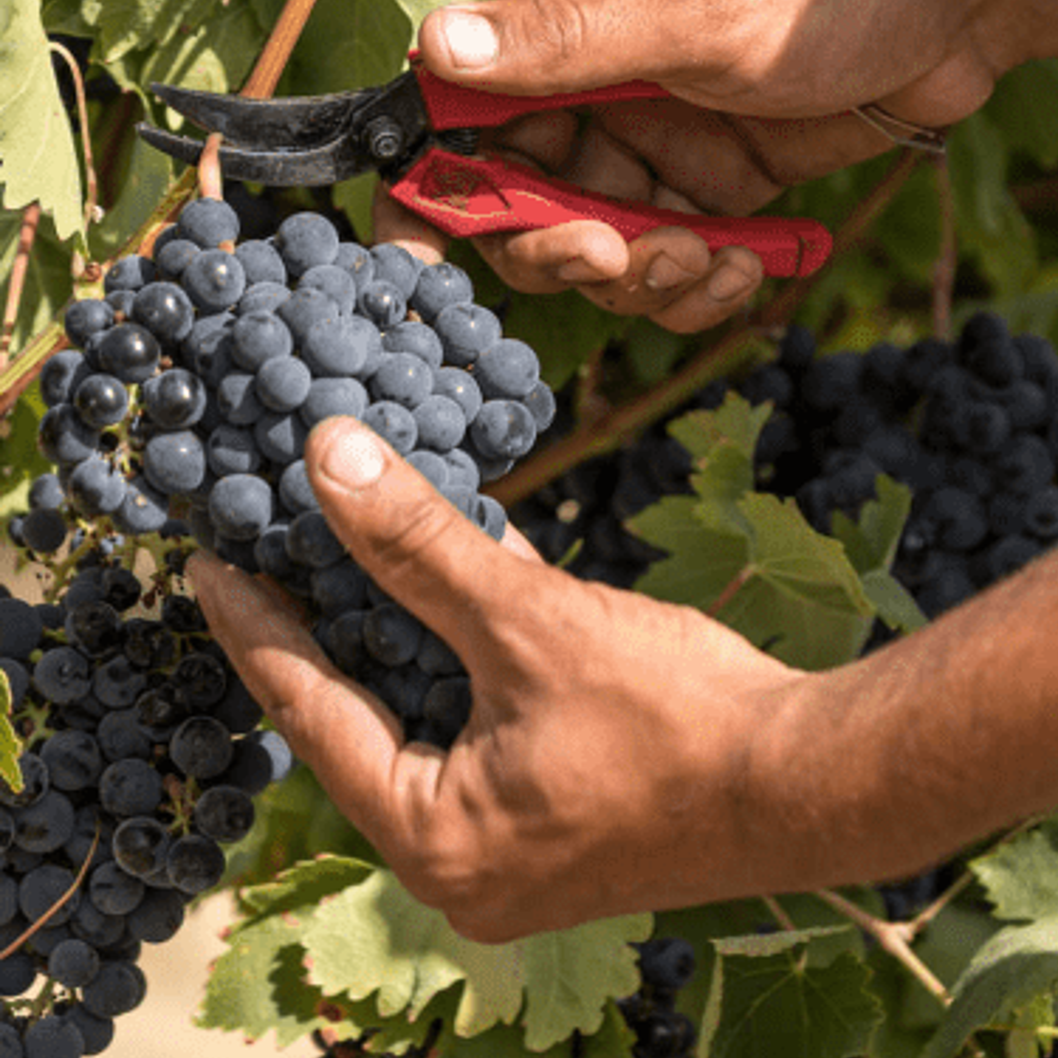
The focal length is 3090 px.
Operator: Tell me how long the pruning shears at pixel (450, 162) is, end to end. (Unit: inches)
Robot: Around 7.3 in long.
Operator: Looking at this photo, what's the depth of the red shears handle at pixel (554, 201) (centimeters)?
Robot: 86.7 cm or so.
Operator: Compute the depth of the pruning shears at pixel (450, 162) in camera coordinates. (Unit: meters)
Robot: The camera is 0.844 m from the pruning shears at pixel (450, 162).
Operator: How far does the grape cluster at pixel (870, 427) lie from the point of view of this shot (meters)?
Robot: Its depth is about 0.985 m.
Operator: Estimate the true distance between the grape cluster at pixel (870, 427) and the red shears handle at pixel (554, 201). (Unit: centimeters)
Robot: Around 16.1 cm, point to point.
